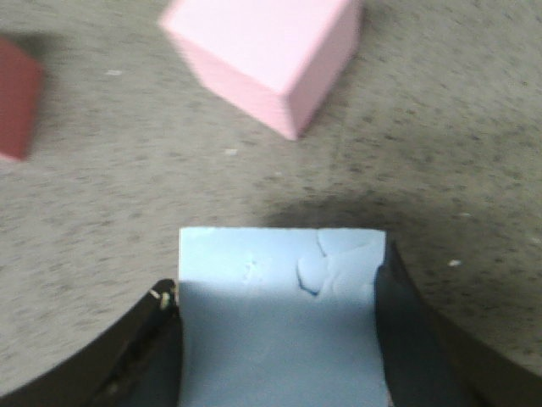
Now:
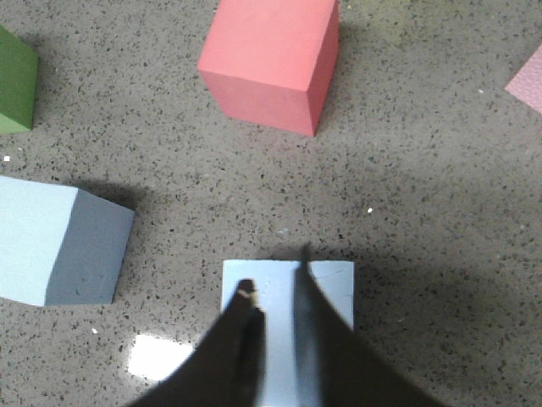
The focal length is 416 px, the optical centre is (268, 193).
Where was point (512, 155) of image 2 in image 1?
[217, 159]
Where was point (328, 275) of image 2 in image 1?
moved
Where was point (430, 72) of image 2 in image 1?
[137, 76]
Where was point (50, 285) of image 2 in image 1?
out of view
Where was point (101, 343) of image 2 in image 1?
out of view
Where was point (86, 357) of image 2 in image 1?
out of view
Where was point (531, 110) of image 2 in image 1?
[235, 107]
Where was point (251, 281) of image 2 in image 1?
on the gripper
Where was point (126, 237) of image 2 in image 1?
out of view
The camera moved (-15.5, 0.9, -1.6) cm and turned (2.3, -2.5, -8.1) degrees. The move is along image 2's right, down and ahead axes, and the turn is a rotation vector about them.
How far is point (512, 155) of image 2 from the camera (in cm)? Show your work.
Same point in image 1: (217, 159)
Lens distortion: small
With the camera's turn undone = (217, 159) rotated by (-2.3, 2.5, 8.1) degrees = (239, 170)
Disparity in x = 239 - 512 = -273 px
Pixels from centre = 239 - 268 = -29 px
Depth = (focal length * move right - pixels from centre * move ahead) / disparity = (416 * (-15.5) - (-29) * (-1.6)) / (-273) = (-6448 - 46.4) / (-273) = -6494.4 / (-273) = 23.8 cm
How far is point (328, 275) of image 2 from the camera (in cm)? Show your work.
Same point in image 1: it moved, so can't triangulate
Depth by eye: about 18.2 cm
